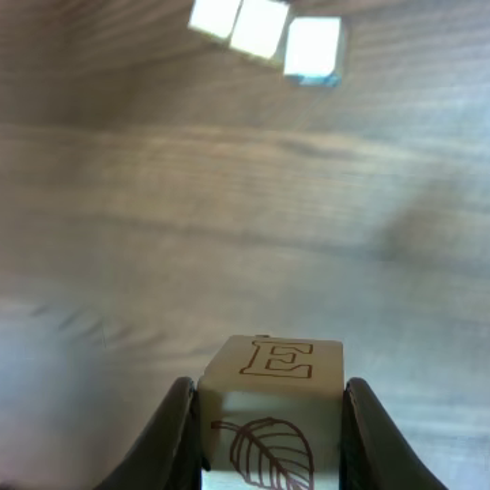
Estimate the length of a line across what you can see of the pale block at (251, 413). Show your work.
Real size ≈ 2.5 cm
Edges: (202, 413), (340, 413)
Apparent size = 340 - 202 = 138 px
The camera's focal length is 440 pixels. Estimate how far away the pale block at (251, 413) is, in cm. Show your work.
Depth = focal length * real size / apparent size = 440 * 2.5 / 138 = 8.0 cm
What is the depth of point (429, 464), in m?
0.30
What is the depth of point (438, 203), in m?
0.28
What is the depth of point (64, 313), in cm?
39.6
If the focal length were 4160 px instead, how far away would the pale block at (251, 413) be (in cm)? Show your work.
Depth = focal length * real size / apparent size = 4160 * 2.5 / 138 = 75.4 cm
